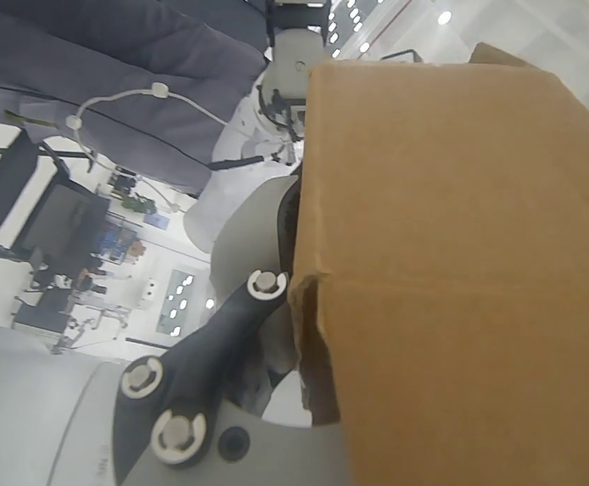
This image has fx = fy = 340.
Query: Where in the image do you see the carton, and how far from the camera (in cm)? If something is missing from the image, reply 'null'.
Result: x=507, y=297, 6 centimeters
